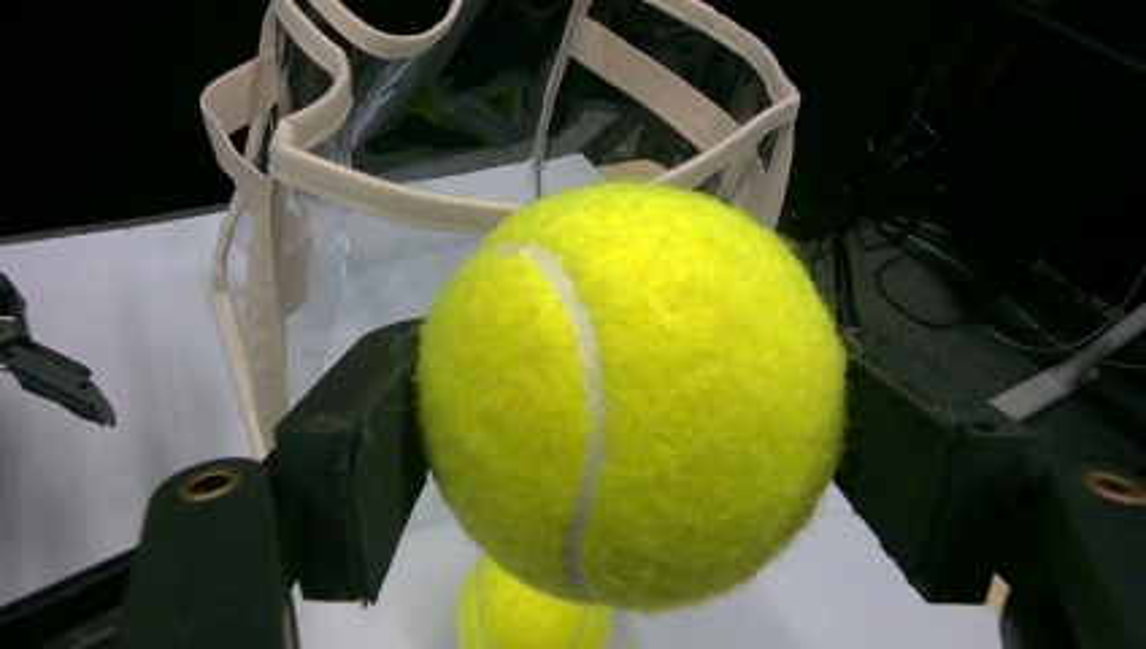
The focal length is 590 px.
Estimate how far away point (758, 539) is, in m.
0.063
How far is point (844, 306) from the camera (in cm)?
149.8
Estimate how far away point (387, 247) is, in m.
0.438
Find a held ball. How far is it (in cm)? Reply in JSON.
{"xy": [628, 393], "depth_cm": 5.6}
